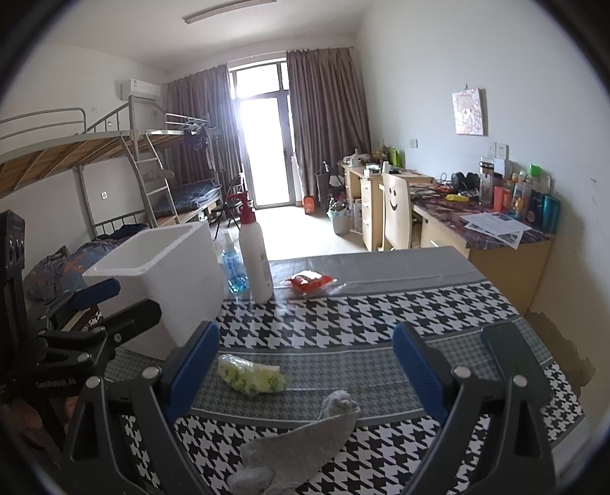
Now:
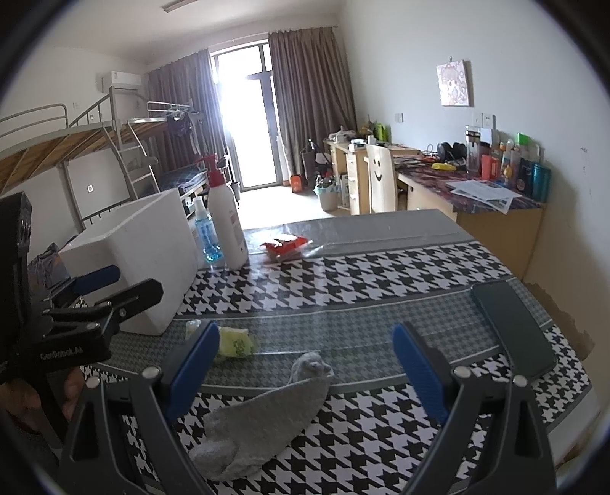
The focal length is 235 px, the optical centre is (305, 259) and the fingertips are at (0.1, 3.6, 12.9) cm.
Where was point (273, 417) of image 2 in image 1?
[306, 447]
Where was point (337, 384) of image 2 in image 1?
[362, 418]
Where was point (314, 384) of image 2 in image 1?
[343, 419]
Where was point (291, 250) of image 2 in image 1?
[316, 288]
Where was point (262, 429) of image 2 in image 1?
[296, 457]
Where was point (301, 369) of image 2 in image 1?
[333, 406]
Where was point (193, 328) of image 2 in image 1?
[224, 362]
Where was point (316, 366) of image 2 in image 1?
[346, 404]
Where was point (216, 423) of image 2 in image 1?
[253, 452]
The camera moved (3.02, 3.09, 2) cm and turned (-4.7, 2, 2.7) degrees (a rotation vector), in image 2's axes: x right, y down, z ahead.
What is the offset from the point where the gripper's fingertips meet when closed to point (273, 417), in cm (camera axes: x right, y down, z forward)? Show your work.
Same point in image 1: (306, 447)
Lens distortion: too large to triangulate
Depth by eye: about 16.2 cm
Right of the camera: about -2.6 cm
Down from the camera: about 13.2 cm
Offset = (right, down, depth) - fingertips = (-2.6, 13.2, 16.2) - (0.1, 3.6, 12.9) = (-2.7, 9.6, 3.3) cm
Would closing now pinch that exact spot? no
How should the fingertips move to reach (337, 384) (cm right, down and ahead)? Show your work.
Same point in image 1: (362, 418)
Lens distortion: too large to triangulate
Depth by eye: about 19.2 cm
Right of the camera: about 3.0 cm
Down from the camera: about 11.5 cm
Offset = (right, down, depth) - fingertips = (3.0, 11.5, 19.2) - (0.1, 3.6, 12.9) = (2.9, 7.9, 6.3) cm
Would closing now pinch that exact spot? no
